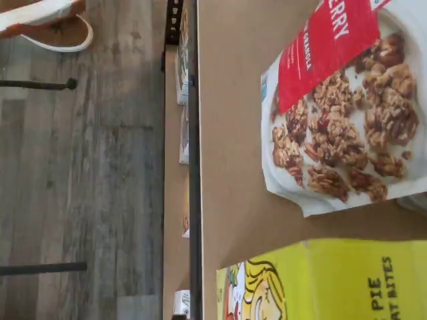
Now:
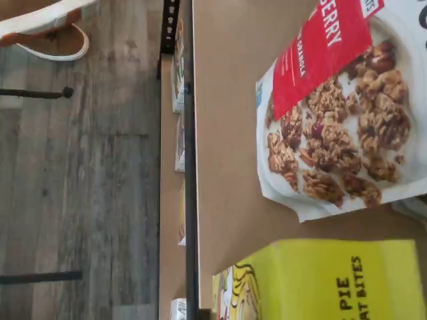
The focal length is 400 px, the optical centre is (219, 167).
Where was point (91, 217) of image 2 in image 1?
[95, 208]
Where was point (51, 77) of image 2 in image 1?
[55, 69]
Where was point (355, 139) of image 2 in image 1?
[361, 133]
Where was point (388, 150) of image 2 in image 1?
[395, 145]
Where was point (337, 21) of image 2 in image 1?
[344, 13]
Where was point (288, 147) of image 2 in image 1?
[293, 142]
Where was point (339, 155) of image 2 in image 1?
[345, 150]
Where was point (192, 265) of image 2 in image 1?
[196, 258]
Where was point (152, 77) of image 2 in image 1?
[156, 69]
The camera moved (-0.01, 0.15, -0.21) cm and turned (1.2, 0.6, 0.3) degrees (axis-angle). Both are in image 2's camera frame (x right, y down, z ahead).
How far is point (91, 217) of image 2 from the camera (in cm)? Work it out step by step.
In image 1: (95, 208)
Lens distortion: small
Without the rotation = (95, 208) rotated by (-1.2, -0.6, -0.3) degrees = (90, 217)
Disparity in x = 90 - 91 = -1 px, too small to triangulate
Depth by eye ~ 98.1 cm
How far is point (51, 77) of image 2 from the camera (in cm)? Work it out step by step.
In image 1: (55, 69)
Lens distortion: small
Without the rotation = (55, 69) rotated by (-1.2, -0.6, -0.3) degrees = (50, 78)
Disparity in x = 50 - 51 = -1 px, too small to triangulate
Depth by eye ~ 108.7 cm
